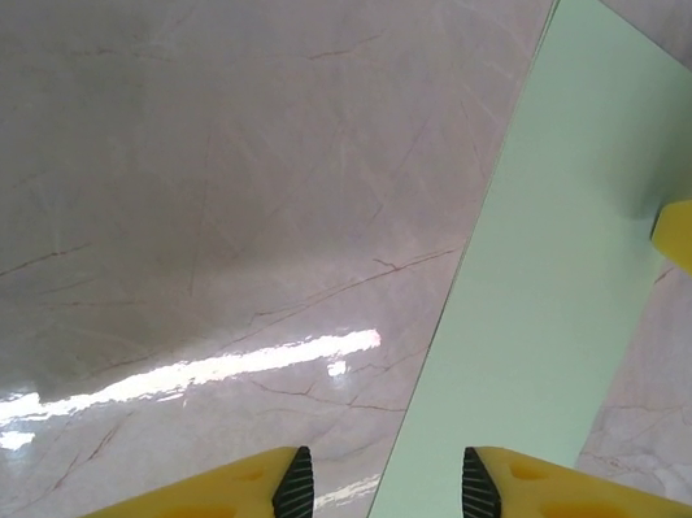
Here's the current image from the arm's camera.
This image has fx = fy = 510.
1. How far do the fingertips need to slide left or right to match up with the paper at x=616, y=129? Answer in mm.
right by 72
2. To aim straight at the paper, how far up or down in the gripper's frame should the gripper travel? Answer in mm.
up by 45
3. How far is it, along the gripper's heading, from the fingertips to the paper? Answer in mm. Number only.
94
